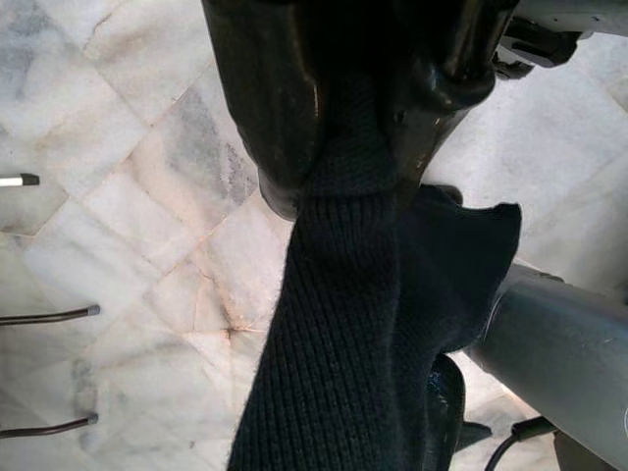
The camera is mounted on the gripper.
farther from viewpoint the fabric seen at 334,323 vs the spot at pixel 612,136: the spot at pixel 612,136
